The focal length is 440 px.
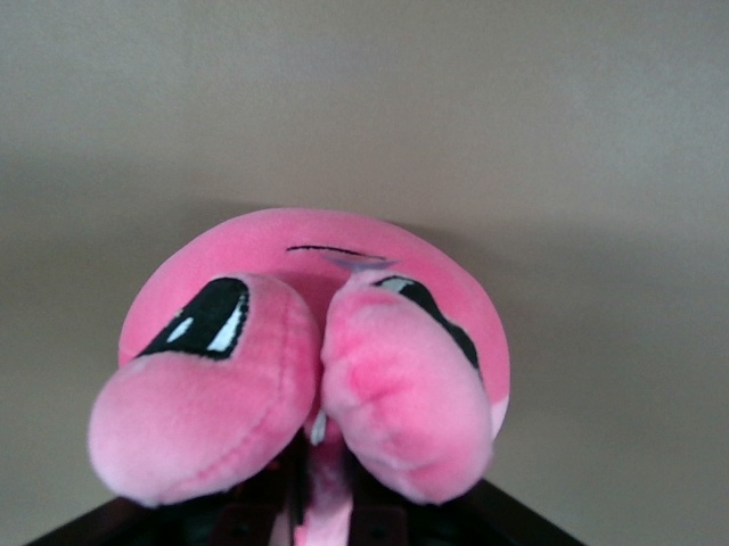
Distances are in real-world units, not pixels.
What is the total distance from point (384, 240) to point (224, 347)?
7.9cm

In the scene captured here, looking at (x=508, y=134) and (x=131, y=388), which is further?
(x=508, y=134)

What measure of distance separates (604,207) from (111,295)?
0.29 metres

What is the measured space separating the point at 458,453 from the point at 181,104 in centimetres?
22.7

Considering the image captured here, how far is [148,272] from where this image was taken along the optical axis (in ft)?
0.87

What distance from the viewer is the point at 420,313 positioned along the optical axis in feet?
0.35

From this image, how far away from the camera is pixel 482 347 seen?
0.17m

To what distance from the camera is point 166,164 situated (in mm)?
245

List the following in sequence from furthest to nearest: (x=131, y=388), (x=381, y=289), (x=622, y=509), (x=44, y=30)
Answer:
1. (x=622, y=509)
2. (x=44, y=30)
3. (x=381, y=289)
4. (x=131, y=388)

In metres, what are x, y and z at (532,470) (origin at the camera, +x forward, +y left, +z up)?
(0.298, -0.112, -0.133)

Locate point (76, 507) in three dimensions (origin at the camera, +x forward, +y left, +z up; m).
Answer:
(0.318, 0.211, -0.170)

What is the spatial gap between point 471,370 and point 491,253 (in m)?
0.16

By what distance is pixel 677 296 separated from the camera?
260 mm

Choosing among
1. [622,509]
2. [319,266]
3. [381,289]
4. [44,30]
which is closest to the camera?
[381,289]

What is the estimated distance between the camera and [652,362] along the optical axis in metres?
0.27

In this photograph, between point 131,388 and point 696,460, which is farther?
point 696,460

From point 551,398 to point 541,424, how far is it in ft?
0.07

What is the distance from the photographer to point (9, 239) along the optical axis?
0.26m

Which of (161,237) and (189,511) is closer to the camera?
(189,511)

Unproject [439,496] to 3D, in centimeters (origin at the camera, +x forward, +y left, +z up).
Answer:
(9.2, -1.5, -4.6)

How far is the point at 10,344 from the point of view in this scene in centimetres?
28.1

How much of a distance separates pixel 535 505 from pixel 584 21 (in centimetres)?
30.2

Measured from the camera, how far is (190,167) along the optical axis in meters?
0.24
